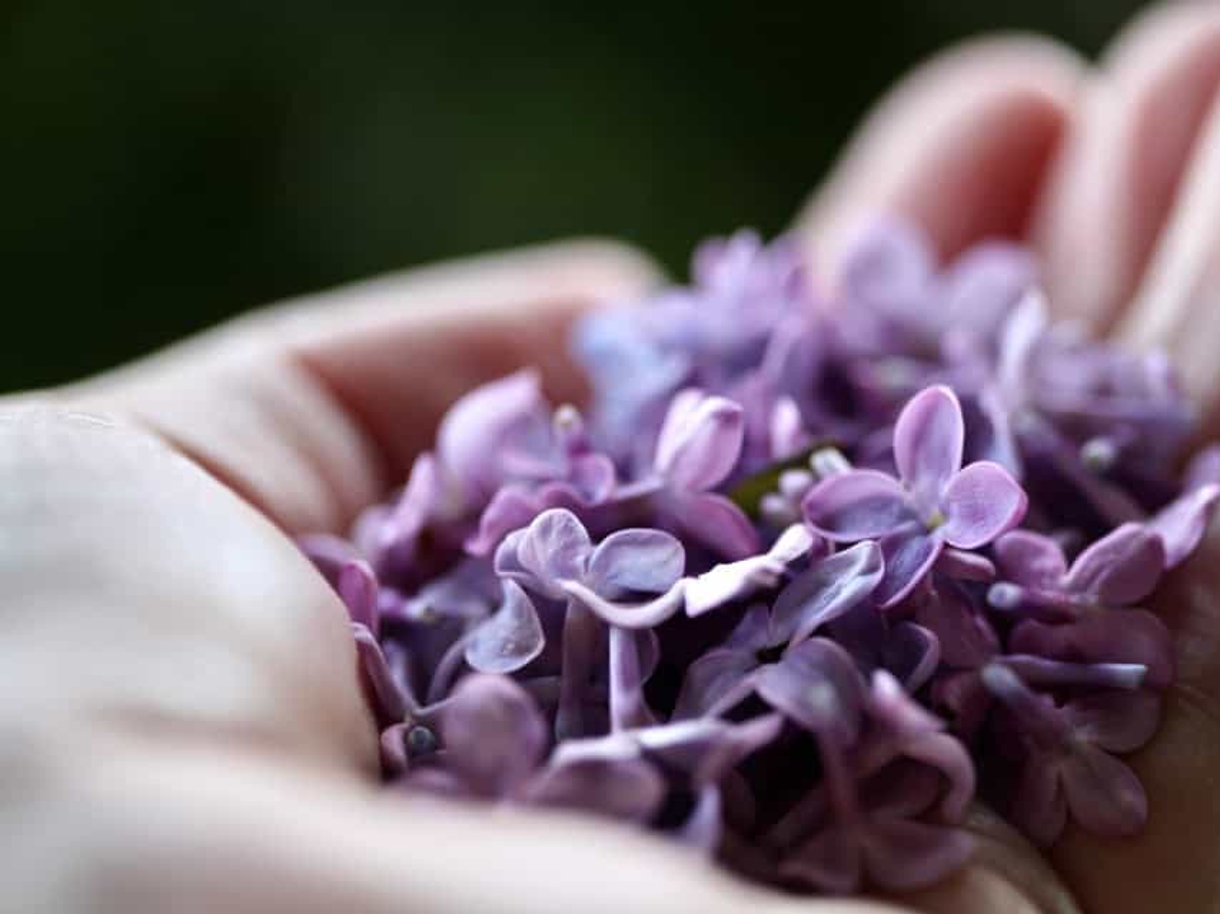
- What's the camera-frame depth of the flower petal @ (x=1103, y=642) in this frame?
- 15.2 cm
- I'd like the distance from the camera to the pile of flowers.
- 14.9 cm
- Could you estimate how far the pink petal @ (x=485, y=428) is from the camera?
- 17.0 cm
